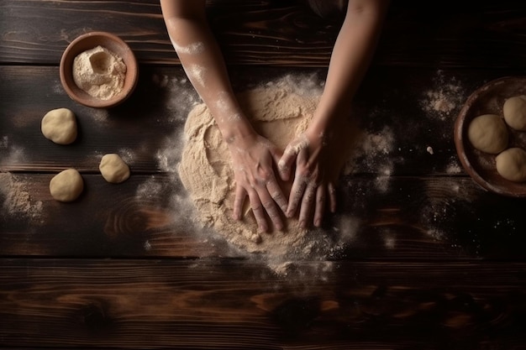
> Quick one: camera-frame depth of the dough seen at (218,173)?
144.8 cm
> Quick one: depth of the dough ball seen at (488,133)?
142.9 cm
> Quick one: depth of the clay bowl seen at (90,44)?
146.7 cm
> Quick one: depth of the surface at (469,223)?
147.0 cm
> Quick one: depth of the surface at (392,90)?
150.6 cm
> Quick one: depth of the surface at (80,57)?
145.7 cm
